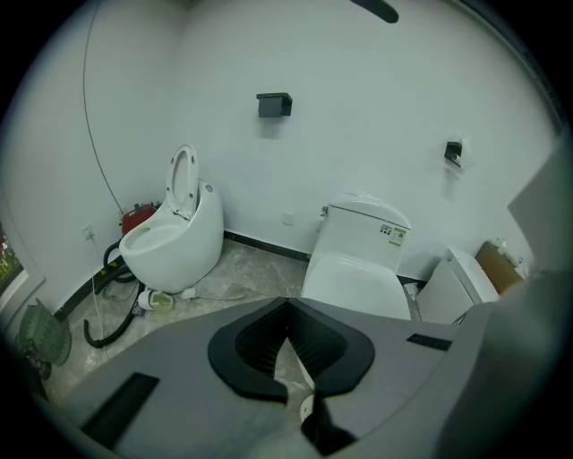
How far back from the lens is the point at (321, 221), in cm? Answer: About 91.6 cm
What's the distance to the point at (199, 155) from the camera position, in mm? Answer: About 934 mm
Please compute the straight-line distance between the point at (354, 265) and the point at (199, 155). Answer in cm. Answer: About 132.3 cm
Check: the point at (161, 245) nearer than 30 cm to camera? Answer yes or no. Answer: No
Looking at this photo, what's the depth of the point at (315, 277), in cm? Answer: About 41.4 cm
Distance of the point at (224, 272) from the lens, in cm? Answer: About 91.5 cm
